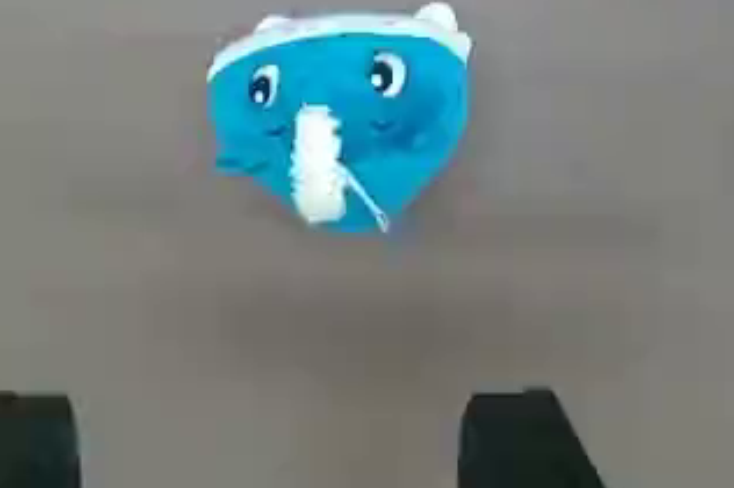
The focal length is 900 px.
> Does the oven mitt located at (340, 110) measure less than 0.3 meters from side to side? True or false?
true
